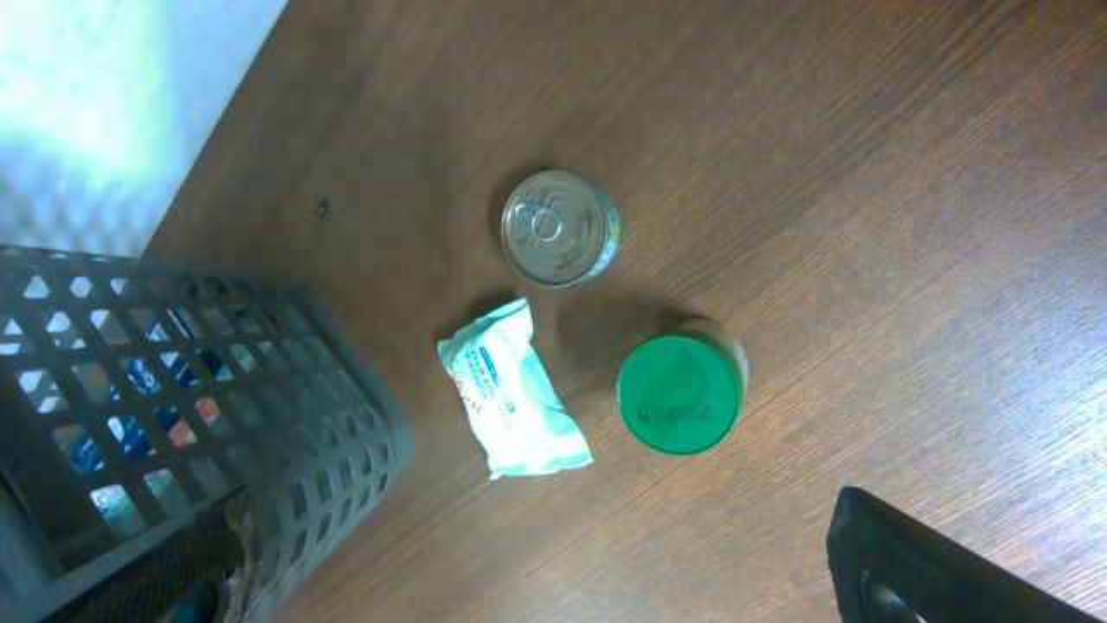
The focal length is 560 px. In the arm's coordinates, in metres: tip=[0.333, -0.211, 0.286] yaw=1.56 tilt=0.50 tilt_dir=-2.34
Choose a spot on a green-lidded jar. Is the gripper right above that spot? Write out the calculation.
Green-lidded jar: pixel (682, 386)
Going straight down, the gripper lands at: (703, 342)
Gap right in the image ~ -0.010 m
Gap up in the image ~ -0.024 m
Image right, in the arm's axes = (cos(yaw), sin(yaw)) = (cos(1.56), sin(1.56)) = (0.011, 1.000)
Image up, in the arm's axes = (-sin(yaw), cos(yaw)) = (-1.000, 0.011)
Move = gap right * image right + gap up * image up = -0.010 * (0.011, 1.000) + (-0.024) * (-1.000, 0.011) = (0.024, -0.010) m
Goal = tip + move = (0.333, -0.211) + (0.024, -0.010) = (0.357, -0.221) m
Length of the move = sqrt(0.024**2 + (-0.010)**2) = 0.026 m
Lined up (within 0.02 m)? 0.026 >= 0.02, so no
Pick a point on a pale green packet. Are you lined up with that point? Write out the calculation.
Pale green packet: pixel (524, 426)
Going straight down, the gripper lands at: (703, 342)
Gap right in the image ~ -0.121 m
Gap up in the image ~ -0.070 m
Image right, in the arm's axes = (cos(yaw), sin(yaw)) = (cos(1.56), sin(1.56)) = (0.011, 1.000)
Image up, in the arm's axes = (-sin(yaw), cos(yaw)) = (-1.000, 0.011)
Move = gap right * image right + gap up * image up = -0.121 * (0.011, 1.000) + (-0.070) * (-1.000, 0.011) = (0.069, -0.122) m
Goal = tip + move = (0.333, -0.211) + (0.069, -0.122) = (0.402, -0.333) m
Length of the move = sqrt(0.069**2 + (-0.122)**2) = 0.140 m
Lined up (within 0.02 m)? 0.140 >= 0.02, so no
